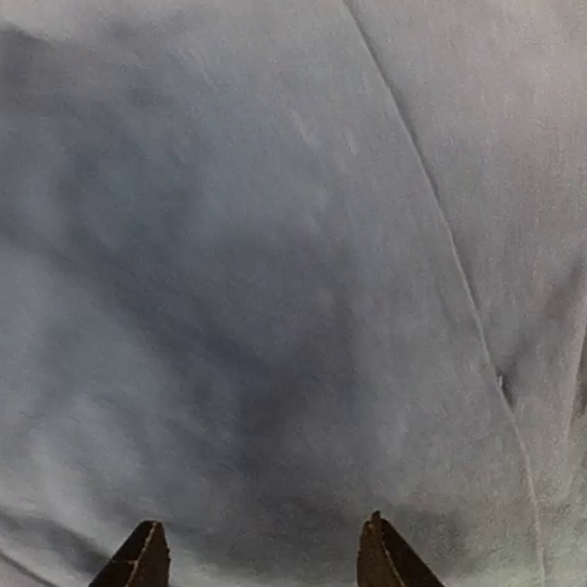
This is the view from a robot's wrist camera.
finger alignment to the T-shirt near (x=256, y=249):
0.2 centimetres left / 4.8 centimetres up.
the T-shirt ahead of fingertips along the gripper's pointing direction:
5.1 centimetres.
